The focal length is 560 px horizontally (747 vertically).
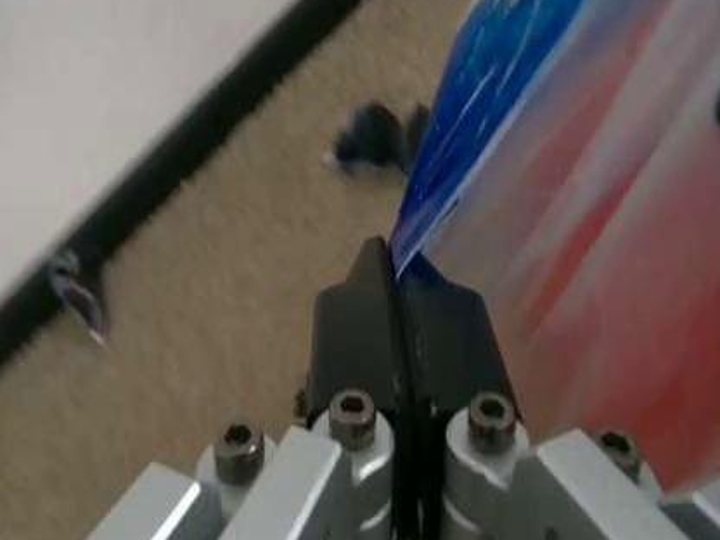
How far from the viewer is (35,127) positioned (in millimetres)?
371

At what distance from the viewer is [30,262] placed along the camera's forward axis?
0.436m

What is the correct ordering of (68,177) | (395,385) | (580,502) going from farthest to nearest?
1. (68,177)
2. (395,385)
3. (580,502)

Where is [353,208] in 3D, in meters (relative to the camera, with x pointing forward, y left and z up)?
(0.468, 0.005, 0.038)

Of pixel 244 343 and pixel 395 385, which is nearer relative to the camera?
pixel 395 385

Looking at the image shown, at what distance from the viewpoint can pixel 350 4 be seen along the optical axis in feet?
1.646

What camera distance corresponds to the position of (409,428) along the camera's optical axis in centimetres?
9.8

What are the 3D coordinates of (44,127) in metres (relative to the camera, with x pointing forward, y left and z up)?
(0.375, 0.216, 0.073)

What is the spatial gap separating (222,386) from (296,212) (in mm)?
124

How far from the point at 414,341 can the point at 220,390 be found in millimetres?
364

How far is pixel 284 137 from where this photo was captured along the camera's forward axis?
19.29 inches

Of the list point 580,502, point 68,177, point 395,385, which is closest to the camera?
point 580,502

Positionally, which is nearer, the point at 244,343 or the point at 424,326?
the point at 424,326

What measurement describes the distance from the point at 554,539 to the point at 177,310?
427mm

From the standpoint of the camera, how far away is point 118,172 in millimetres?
445

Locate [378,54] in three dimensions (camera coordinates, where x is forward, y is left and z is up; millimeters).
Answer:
(497, -16, 142)

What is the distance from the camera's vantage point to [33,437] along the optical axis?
45.4cm

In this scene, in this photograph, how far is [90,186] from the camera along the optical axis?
43.3 centimetres

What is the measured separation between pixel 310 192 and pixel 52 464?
0.881 feet

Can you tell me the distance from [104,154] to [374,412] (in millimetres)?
398

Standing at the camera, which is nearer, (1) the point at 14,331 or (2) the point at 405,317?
(2) the point at 405,317

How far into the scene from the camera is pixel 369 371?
102 mm

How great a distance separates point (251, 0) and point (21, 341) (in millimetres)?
289
